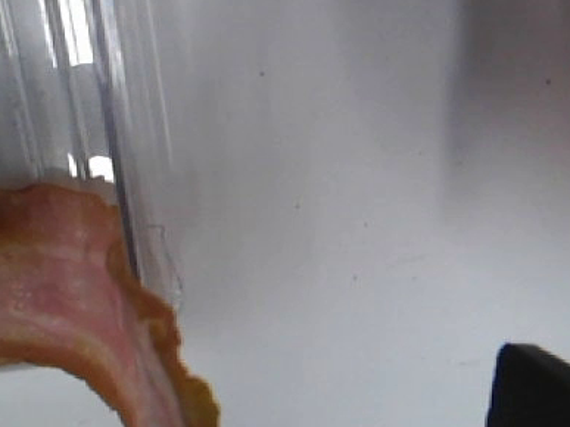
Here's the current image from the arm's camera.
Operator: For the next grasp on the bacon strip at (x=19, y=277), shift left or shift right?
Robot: left
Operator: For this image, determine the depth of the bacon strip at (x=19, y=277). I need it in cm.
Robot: about 16.9 cm
